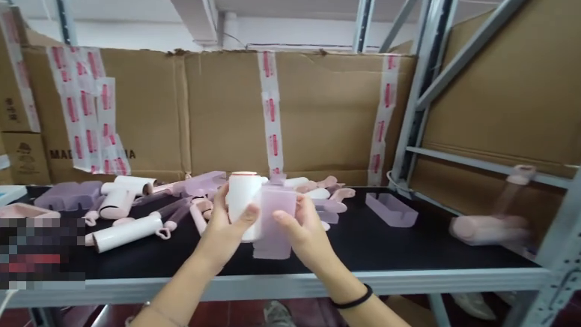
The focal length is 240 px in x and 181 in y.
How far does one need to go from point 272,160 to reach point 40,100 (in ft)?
2.08

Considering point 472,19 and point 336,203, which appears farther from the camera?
point 472,19

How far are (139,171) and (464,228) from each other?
2.438ft

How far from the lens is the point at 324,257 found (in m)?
0.28

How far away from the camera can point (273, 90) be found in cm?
61.0

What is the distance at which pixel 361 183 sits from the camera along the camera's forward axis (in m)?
0.80

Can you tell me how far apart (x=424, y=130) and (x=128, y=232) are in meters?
0.78

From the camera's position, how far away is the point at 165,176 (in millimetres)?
626

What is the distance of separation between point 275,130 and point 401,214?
38.4 centimetres

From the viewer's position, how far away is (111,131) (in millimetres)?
549

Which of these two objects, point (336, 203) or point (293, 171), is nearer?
point (336, 203)

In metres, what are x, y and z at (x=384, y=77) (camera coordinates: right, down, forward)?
(0.244, -0.304, 0.671)

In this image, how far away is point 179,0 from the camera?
1522mm

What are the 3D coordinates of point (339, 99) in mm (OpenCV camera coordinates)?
(129, -231, 662)

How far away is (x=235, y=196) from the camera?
29.4cm

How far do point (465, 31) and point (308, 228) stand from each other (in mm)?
685

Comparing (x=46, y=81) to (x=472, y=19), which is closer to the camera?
(x=46, y=81)

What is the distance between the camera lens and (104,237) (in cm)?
32.9

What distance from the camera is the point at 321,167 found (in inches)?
29.20

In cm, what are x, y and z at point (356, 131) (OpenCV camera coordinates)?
(18.3, -12.3, 72.0)

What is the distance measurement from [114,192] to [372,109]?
2.389 feet
